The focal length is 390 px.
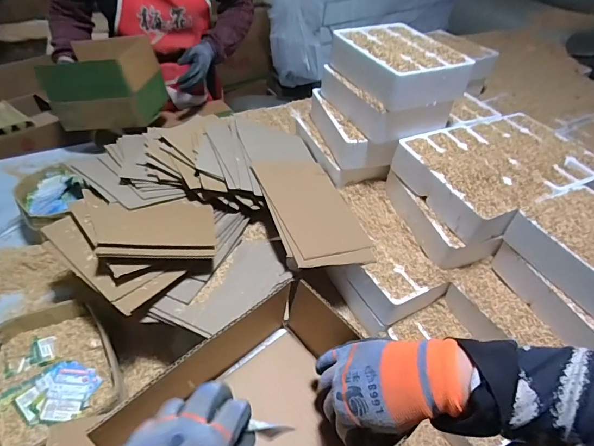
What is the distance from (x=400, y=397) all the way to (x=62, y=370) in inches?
22.26

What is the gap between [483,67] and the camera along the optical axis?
1.23 m

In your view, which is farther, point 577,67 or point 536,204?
point 577,67

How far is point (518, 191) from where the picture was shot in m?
0.70

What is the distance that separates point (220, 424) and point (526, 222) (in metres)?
0.58

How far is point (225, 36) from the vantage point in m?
1.20

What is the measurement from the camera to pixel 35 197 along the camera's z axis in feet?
2.85

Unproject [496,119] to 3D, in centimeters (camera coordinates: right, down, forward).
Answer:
(44.8, -23.1, 87.8)

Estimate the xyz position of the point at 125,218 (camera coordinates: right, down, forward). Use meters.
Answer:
(-0.299, -0.008, 0.681)

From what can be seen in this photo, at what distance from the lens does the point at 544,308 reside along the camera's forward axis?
664 mm

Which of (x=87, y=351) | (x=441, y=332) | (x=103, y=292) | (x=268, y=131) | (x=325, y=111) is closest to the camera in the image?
(x=103, y=292)

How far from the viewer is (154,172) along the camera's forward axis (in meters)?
0.76

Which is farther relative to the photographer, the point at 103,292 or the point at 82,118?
the point at 82,118

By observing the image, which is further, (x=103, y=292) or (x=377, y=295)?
(x=377, y=295)

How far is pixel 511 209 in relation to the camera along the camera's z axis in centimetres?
66.3

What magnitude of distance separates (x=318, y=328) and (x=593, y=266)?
17.03 inches

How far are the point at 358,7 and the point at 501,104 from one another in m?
1.01

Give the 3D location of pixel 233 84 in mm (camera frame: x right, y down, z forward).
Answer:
(-386, -850, 2393)

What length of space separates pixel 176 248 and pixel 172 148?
0.788 feet

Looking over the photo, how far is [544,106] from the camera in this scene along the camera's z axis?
1.30 metres

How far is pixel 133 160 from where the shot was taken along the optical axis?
0.78 meters

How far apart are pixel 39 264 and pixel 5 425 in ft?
1.13

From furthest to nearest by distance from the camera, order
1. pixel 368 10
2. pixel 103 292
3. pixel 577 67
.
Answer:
pixel 368 10, pixel 577 67, pixel 103 292
